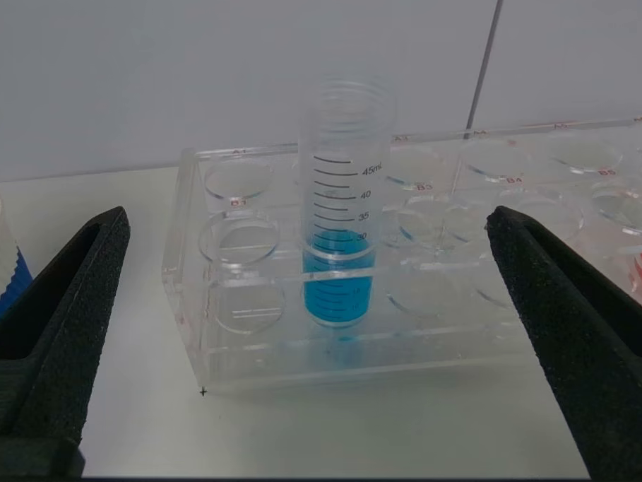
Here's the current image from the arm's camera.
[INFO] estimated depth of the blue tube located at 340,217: 15 centimetres
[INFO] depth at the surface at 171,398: 21 centimetres
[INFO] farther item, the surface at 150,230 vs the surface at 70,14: the surface at 150,230
